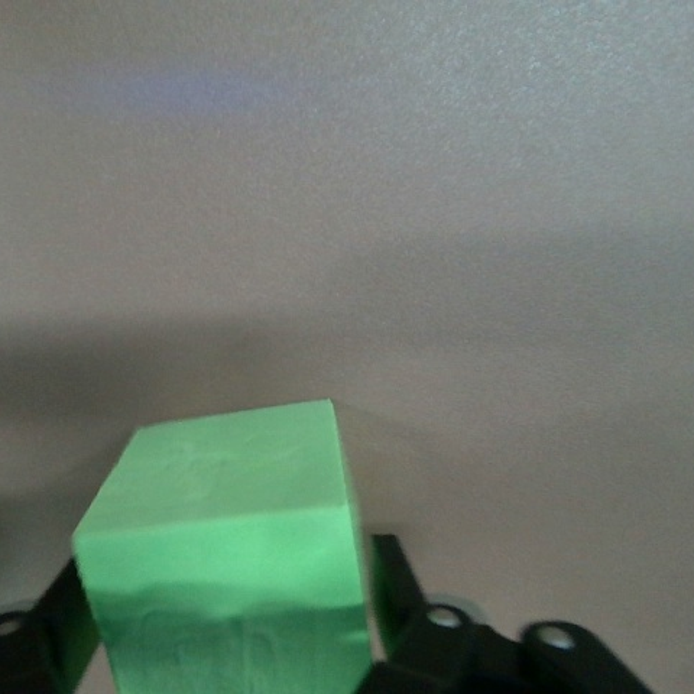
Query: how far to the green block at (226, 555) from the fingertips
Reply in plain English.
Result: Straight-line range from the fingertips to the green block at (226, 555): 2.2 inches.
